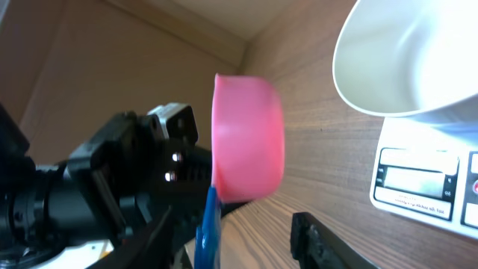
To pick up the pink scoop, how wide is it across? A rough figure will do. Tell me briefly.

Edge to edge, the pink scoop spans 3 centimeters.

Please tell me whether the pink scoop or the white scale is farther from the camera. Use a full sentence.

Comparing the white scale and the pink scoop, the more distant object is the white scale.

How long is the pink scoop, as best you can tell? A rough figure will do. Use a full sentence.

Measured along its longest side, the pink scoop is about 6 centimeters.

